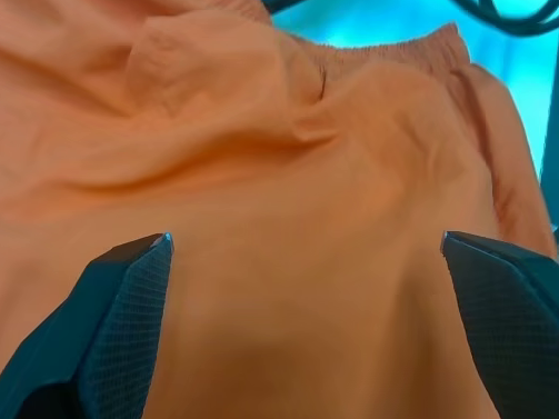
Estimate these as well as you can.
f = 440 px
Q1. From where this photo was taken, how far away is point 137,165 in meters?
A1. 0.148 meters

Q2. Camera distance of point 260,149 in meters?
A2. 0.151 meters

Q3. How far is point 542,226 from point 443,159 in meters?
A3. 0.049 meters

Q4. How much is the distance from point 198,139 to point 66,151 in meters?
A4. 0.050 meters

Q5. What's the z-distance of point 443,159 from the camera in meters?
A5. 0.149 meters

Q6. At what distance from the camera does point 542,226 appear in meters?
A6. 0.162 meters

Q7. How far away from the viewer does point 223,133 sit in meters?
A7. 0.147 meters

